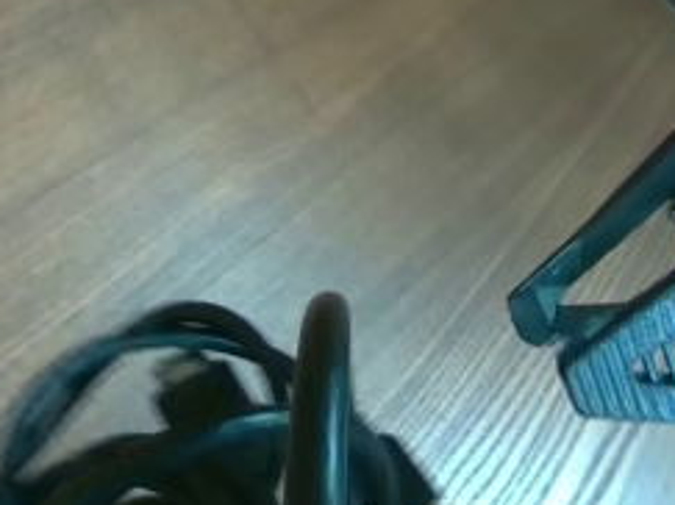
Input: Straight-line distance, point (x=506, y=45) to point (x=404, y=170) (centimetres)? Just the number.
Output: 15.7
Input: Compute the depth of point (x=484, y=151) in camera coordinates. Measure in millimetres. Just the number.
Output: 547
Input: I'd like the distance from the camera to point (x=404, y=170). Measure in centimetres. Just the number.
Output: 49.8
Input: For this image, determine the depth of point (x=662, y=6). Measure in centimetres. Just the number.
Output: 76.3
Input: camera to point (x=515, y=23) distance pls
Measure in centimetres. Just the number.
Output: 61.6
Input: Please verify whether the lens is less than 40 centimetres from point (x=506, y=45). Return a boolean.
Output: False
